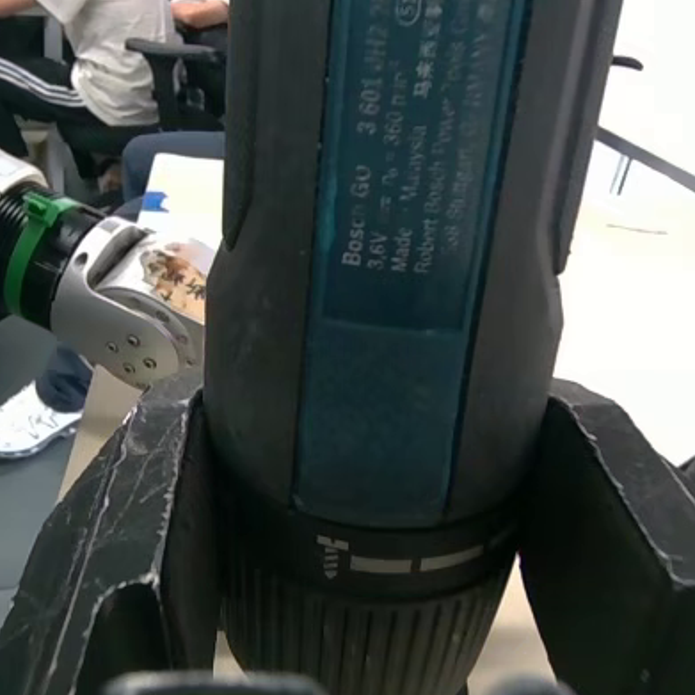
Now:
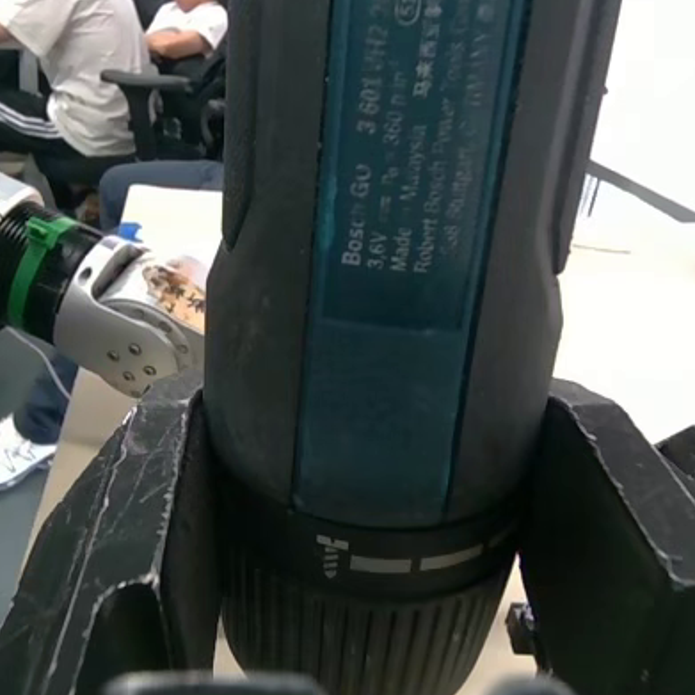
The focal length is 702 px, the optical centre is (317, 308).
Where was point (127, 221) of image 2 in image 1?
[152, 190]
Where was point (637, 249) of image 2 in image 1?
[673, 230]
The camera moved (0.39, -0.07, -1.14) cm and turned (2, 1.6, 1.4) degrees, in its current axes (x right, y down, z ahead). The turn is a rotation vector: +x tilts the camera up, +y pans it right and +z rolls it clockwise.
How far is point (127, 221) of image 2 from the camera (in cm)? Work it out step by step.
Same point in image 1: (152, 190)
Lens distortion: small
With the camera's turn undone = (152, 190) rotated by (-2, -1.6, -1.4) degrees = (130, 219)
Shift in x = 130 - 127 = 3 px, too small to triangulate
Estimated depth ≈ 57.8 cm
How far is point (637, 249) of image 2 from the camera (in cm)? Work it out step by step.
Same point in image 1: (673, 230)
Lens distortion: small
With the camera's turn undone = (673, 230) rotated by (-2, -1.6, -1.4) degrees = (646, 247)
Shift in x = 646 - 637 = 9 px, too small to triangulate
Estimated depth ≈ 68.7 cm
